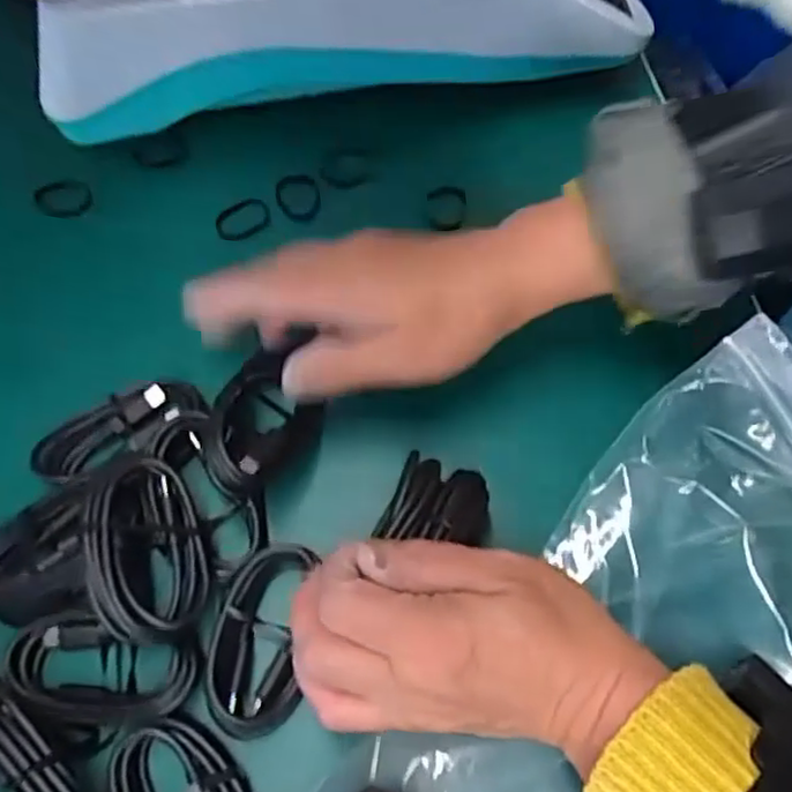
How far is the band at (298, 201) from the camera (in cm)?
40.1
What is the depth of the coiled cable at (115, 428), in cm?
33.1
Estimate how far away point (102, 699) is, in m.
0.287
